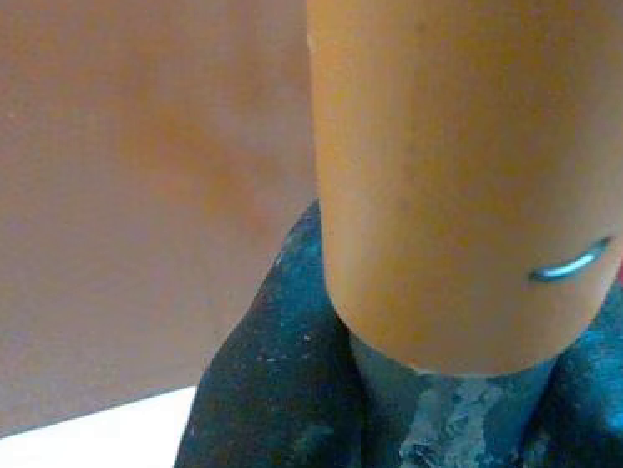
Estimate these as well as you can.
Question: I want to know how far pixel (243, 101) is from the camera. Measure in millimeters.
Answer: 633 millimeters

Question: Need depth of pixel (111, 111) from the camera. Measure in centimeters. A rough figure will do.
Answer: 60 centimeters

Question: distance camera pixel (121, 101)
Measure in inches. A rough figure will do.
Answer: 24 inches

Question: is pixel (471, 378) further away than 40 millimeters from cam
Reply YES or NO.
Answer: YES

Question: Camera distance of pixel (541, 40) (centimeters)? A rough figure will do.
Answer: 4 centimeters

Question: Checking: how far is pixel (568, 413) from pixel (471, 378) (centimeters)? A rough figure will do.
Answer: 1 centimeter

